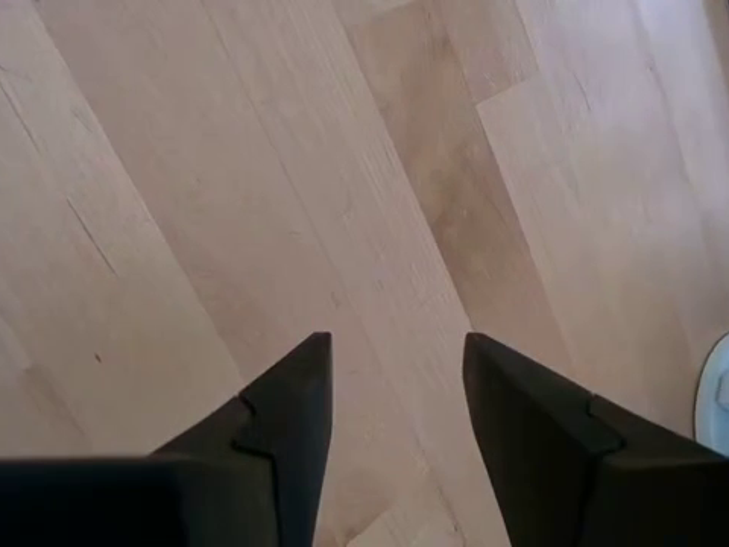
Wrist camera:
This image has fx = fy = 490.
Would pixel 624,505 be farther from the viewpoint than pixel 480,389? no
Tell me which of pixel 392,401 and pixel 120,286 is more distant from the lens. pixel 392,401
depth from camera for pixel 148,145 roughly 14.8 centimeters
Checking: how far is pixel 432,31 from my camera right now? roughly 20.1 centimeters
